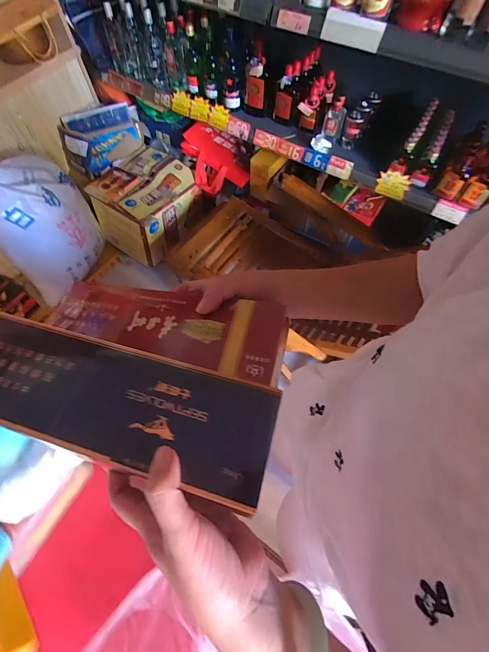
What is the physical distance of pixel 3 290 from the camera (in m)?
1.477

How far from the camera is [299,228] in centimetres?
154.1

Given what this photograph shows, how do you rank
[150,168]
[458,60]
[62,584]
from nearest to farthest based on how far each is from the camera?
[62,584], [458,60], [150,168]

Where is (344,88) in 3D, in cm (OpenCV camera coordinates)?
(37.5, -90.6, 115.7)

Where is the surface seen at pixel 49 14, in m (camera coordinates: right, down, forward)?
(-0.768, -1.230, 1.138)

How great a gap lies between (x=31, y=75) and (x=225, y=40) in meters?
0.819

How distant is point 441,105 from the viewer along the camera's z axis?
1.032 meters

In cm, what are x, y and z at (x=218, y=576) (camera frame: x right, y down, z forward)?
(-1.7, 15.2, 21.7)

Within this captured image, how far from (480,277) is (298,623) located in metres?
0.269

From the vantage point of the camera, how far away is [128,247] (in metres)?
1.581

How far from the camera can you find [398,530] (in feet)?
0.791

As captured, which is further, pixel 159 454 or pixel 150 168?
pixel 150 168

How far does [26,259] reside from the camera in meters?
1.404

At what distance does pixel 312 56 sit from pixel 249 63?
0.221 m

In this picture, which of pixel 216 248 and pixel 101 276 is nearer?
pixel 216 248

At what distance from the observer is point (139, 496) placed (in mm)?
268

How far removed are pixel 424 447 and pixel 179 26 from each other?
5.365 feet

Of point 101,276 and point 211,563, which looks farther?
point 101,276

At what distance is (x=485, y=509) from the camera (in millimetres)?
196

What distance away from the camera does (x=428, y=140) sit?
1.003m

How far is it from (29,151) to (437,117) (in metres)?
1.652

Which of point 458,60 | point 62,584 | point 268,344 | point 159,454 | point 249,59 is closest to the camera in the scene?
point 159,454

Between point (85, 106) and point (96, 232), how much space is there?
62.6 centimetres
